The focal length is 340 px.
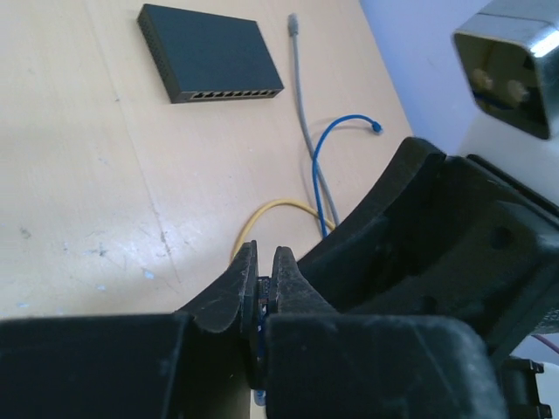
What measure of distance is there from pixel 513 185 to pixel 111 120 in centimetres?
31.5

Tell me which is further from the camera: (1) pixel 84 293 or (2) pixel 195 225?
(2) pixel 195 225

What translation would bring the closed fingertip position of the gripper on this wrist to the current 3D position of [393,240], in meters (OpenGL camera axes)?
(0.059, 0.004, -0.014)

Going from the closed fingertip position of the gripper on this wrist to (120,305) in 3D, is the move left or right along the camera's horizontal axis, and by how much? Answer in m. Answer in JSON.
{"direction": "left", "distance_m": 0.124}

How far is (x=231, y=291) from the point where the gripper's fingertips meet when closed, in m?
0.058

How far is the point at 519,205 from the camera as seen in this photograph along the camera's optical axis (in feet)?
0.364

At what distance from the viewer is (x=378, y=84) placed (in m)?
0.685

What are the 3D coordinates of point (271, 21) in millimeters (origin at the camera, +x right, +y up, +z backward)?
(-16, 292, -513)

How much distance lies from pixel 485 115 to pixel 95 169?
0.941 ft

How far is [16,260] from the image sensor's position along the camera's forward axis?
23.9 centimetres

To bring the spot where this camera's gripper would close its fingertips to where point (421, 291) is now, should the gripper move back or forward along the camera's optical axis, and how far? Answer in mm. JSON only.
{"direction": "back", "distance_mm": 30}

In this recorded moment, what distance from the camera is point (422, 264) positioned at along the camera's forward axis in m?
0.154

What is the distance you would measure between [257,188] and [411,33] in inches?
21.67

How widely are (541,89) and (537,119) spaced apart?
0.046 feet

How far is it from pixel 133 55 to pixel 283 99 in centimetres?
20.3

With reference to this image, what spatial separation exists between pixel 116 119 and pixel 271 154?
0.599 feet

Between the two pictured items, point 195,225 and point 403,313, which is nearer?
point 403,313

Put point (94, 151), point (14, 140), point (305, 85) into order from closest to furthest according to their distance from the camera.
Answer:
point (14, 140), point (94, 151), point (305, 85)

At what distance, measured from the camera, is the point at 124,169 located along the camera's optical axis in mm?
307

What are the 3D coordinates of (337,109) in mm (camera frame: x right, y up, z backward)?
(91, 172, -559)

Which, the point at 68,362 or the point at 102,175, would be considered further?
the point at 102,175

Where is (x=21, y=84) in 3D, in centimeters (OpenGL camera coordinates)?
(-21.0, 10.5, -27.2)

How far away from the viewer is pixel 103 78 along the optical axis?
31.8 centimetres

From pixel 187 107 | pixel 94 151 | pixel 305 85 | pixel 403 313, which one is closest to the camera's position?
pixel 403 313

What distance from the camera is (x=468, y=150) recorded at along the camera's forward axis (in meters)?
0.155

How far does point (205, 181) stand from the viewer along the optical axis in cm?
35.8

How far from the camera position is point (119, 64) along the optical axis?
33.3 cm
